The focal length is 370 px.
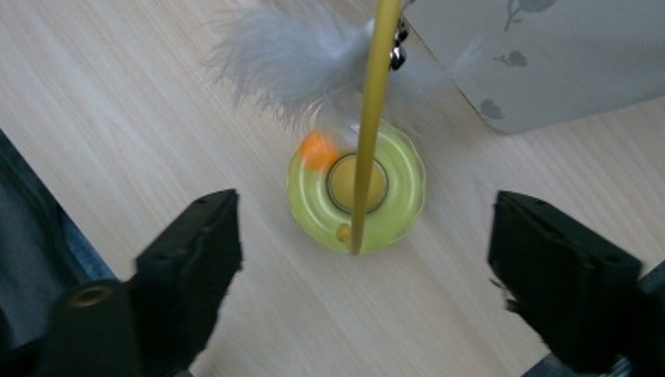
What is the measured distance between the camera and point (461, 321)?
28.3 centimetres

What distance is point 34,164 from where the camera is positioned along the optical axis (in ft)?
0.88

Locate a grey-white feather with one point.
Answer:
(299, 57)

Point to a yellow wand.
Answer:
[370,113]

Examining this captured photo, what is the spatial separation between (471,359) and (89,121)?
1.106 ft

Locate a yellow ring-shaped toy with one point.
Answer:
[404, 193]

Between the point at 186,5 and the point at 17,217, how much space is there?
20.0 centimetres

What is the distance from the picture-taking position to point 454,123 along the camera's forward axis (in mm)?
282

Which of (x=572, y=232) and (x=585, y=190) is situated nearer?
(x=572, y=232)

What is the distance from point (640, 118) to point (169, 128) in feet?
1.19

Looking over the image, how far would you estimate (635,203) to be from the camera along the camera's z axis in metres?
0.29

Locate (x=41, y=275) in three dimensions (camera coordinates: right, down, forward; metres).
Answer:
(-0.221, 0.066, 0.279)

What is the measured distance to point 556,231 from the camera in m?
0.08

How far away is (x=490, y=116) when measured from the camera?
27.0 centimetres

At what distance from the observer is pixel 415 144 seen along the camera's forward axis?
0.920ft

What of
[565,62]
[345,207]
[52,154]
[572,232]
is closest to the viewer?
[572,232]

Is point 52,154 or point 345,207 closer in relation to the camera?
point 345,207

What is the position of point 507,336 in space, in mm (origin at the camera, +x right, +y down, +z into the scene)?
(135, 115, 284)

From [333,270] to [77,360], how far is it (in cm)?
23.4

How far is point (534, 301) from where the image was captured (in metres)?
0.08
